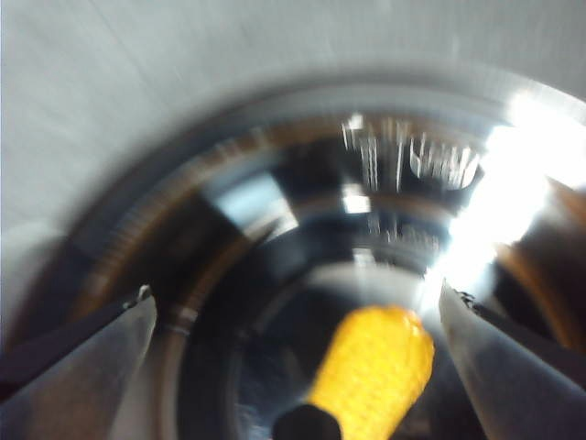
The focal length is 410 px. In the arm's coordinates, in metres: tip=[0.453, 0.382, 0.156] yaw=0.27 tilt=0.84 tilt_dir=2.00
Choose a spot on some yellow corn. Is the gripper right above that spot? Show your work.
Yellow corn: pixel (376, 371)
Going straight down, the gripper lands at: (334, 356)
Error right in the image ≈ 0.023 m
Error up in the image ≈ -0.018 m
Image right, in the arm's axes = (cos(yaw), sin(yaw)) = (cos(0.27), sin(0.27)) = (0.964, 0.267)
Image up, in the arm's axes = (-sin(yaw), cos(yaw)) = (-0.267, 0.964)
Move = error right × image right + error up × image up = 0.023 × (0.964, 0.267) + (-0.018) × (-0.267, 0.964) = (0.027, -0.011) m
Goal = tip + move = (0.453, 0.382) + (0.027, -0.011) = (0.480, 0.371) m
Distance to move = √(0.027² + (-0.011)²) = 0.029 m
Lined up (within 0.02 m)? 0.029 ≥ 0.02, so no
